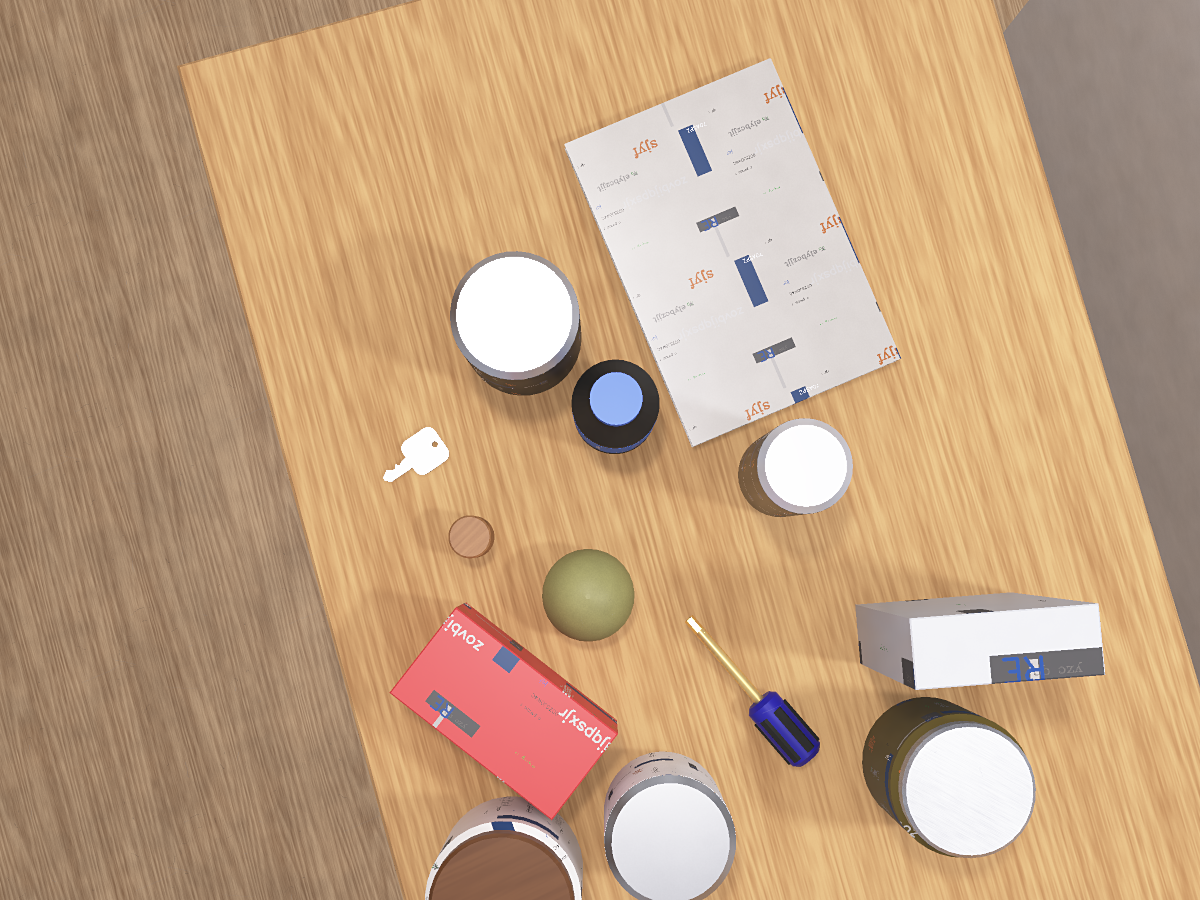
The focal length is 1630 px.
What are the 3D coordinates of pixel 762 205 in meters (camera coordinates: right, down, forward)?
(0.102, -0.154, 1.028)

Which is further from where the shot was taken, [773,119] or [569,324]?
[773,119]

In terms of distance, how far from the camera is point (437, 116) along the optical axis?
1.045 meters

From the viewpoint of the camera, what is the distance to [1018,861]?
1019mm

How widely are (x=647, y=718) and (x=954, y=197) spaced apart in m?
0.385

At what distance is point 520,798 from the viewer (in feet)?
3.313

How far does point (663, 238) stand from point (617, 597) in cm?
22.9

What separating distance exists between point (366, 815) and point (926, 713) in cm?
89.2

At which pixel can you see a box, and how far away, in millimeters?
[506,709], 949 millimeters

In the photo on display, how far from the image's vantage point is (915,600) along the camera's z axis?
102.0 centimetres

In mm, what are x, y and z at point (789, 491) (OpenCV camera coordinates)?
(104, 23, 897)

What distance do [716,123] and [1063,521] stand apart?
334 mm

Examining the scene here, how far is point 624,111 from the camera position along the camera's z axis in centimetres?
104.5

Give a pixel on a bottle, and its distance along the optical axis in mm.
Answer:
[615, 406], 925 mm

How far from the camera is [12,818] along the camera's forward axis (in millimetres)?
1692

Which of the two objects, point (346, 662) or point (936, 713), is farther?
point (346, 662)

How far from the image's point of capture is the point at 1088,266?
1570 millimetres

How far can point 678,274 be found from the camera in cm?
102.6
